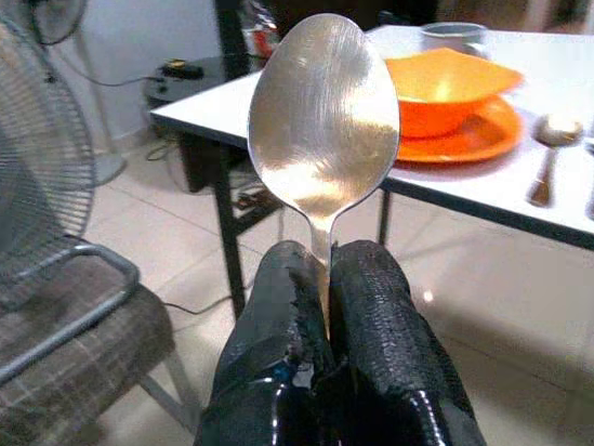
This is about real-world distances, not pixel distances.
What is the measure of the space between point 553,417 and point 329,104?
1.04 meters

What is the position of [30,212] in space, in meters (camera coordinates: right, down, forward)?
(-0.384, -0.015, 0.624)

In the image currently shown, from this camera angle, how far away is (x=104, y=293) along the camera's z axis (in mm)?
697

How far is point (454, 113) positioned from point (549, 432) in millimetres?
786

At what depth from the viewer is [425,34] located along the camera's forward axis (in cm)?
58.6

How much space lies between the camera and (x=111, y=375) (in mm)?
653

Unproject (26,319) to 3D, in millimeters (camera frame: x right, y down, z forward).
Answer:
(-411, 147, 655)

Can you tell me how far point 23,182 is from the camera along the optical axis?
609mm

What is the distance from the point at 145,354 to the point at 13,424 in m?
0.19

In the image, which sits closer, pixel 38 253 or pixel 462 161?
pixel 462 161

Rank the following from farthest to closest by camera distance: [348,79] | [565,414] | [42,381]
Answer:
[565,414], [42,381], [348,79]

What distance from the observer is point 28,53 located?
0.57 m

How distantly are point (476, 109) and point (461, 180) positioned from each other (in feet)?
0.25

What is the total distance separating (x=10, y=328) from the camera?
25.24 inches

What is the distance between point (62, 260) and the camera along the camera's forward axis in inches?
26.62

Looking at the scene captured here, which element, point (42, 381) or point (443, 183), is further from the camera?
point (42, 381)

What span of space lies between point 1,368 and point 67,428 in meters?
0.12

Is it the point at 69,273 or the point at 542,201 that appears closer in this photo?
the point at 542,201

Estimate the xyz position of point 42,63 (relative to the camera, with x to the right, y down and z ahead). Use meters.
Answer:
(-0.339, -0.213, 0.580)

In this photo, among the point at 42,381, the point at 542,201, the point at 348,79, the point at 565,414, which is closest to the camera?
the point at 348,79

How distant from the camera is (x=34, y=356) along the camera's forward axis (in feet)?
1.95

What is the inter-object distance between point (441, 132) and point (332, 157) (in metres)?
0.38

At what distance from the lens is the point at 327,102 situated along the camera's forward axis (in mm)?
119
